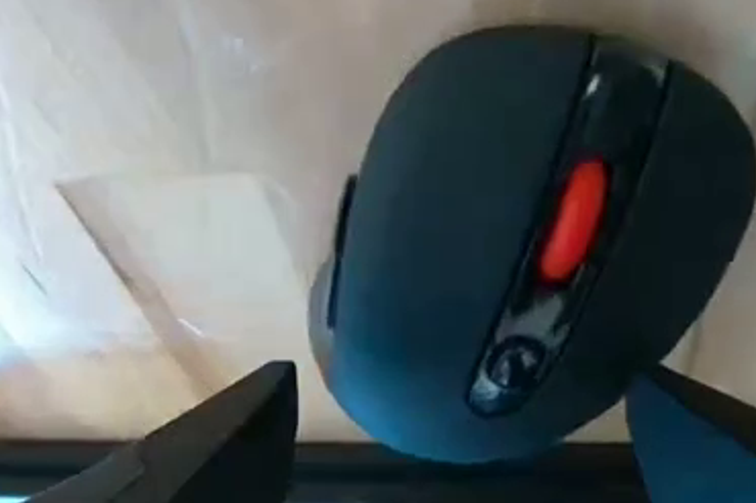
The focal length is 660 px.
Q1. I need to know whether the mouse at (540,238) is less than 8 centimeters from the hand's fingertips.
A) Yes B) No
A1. A) Yes

